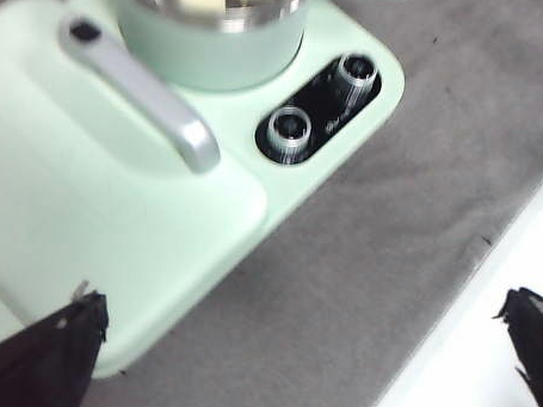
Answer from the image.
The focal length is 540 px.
* **distance camera to the surface at <353, 312>:** 44cm.
* **distance camera to the surface at <51, 335>:** 10cm.
* **distance camera to the surface at <390, 34>:** 55cm.
* **distance camera to the surface at <190, 110>:** 35cm.
* **distance camera to the surface at <529, 398>:** 42cm.
* **distance camera to the surface at <333, 140>:** 43cm.
* **distance from camera to the surface at <306, 158>:** 42cm.
* **measured distance the surface at <333, 140> to the surface at <190, 110>:** 13cm.
